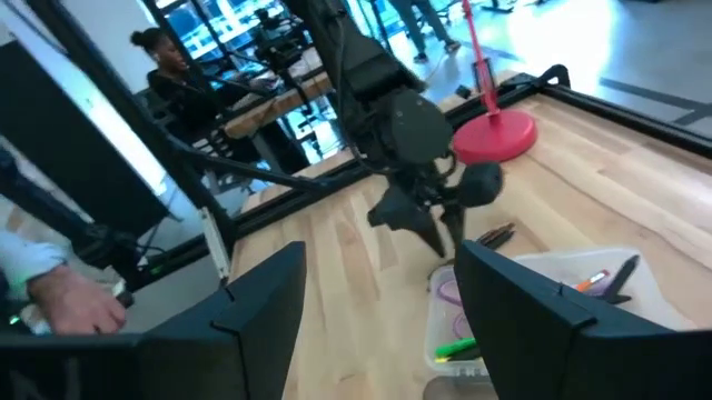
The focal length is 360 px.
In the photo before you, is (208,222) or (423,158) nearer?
(423,158)

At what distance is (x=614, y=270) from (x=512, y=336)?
40.1cm

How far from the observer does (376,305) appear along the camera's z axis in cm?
48.8

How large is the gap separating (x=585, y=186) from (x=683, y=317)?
21.3cm

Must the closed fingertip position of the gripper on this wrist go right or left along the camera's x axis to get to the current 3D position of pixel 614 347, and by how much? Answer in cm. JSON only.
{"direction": "right", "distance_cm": 2.7}

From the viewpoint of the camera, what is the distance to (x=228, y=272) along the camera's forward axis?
2.313 feet

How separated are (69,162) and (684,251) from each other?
3619 mm

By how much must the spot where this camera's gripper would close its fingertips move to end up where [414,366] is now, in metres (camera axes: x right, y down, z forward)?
(0.056, 0.166, 0.290)

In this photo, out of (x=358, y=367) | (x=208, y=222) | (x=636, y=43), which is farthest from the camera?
(x=636, y=43)

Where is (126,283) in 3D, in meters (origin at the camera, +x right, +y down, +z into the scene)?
(-0.513, 0.190, 0.806)

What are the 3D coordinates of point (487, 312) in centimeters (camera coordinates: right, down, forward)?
(3.2, 2.7, 8.6)

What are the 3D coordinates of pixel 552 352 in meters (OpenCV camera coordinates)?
(0.036, 0.028, 0.064)

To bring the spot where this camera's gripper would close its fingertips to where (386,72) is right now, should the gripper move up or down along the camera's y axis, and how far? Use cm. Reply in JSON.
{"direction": "up", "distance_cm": 16.5}

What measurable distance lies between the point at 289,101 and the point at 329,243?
1.199 meters

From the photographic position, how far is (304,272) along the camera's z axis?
103mm

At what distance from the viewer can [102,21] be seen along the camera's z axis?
3.011 meters

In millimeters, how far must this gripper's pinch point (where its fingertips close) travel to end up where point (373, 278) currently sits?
433

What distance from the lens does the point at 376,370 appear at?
1.360 feet

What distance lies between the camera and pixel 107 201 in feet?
9.972

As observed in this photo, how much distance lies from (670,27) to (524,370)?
3421mm

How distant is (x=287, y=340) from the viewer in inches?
3.32

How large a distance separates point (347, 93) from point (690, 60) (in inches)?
104.35

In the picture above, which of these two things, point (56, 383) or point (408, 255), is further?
point (408, 255)

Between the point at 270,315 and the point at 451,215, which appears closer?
the point at 270,315

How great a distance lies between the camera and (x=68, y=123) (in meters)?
2.804

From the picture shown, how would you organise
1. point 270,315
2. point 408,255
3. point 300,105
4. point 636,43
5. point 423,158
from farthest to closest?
1. point 636,43
2. point 300,105
3. point 408,255
4. point 423,158
5. point 270,315

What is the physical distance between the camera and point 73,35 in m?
0.553
